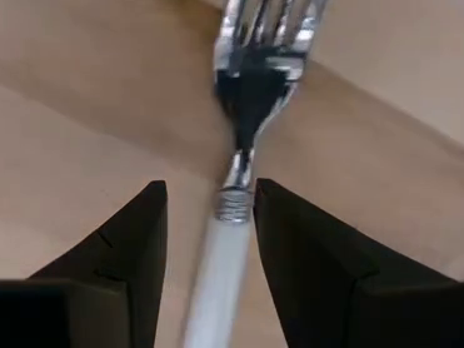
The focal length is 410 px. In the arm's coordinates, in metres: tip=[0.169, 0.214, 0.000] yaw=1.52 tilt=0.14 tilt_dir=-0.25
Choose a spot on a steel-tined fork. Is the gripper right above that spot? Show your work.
Steel-tined fork: at (262, 60)
Spot straight below the gripper: (213, 164)
Gap right in the picture ≈ 0.011 m
Gap up in the picture ≈ 0.034 m
Picture right, in the arm's axes = (cos(yaw), sin(yaw)) = (cos(1.52), sin(1.52)) = (0.051, 0.999)
Picture up, in the arm's axes = (-sin(yaw), cos(yaw)) = (-0.999, 0.051)
Move = gap right × picture right + gap up × picture up = 0.011 × (0.051, 0.999) + 0.034 × (-0.999, 0.051) = (-0.033, 0.013) m
Target = tip + move = (0.169, 0.214) + (-0.033, 0.013) = (0.136, 0.227) m
Length of the move = √((-0.033)² + 0.013²) = 0.035 m
Lined up (within 0.02 m)? 0.035 ≥ 0.02, so no
